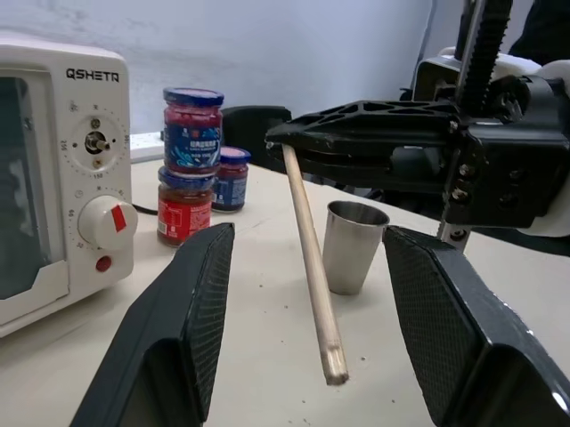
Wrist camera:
The cup seen at x=352, y=245 sits 0.339 meters from the camera.
The camera is separated from the spot at x=16, y=320 by 0.215 meters.
From the lens, the spot at x=352, y=256 is about 0.346 meters away.
The spot at x=435, y=338 has a depth from the camera of 0.070 meters.
Of the two, the spot at x=113, y=138 and the spot at x=178, y=326, the farther is the spot at x=113, y=138.
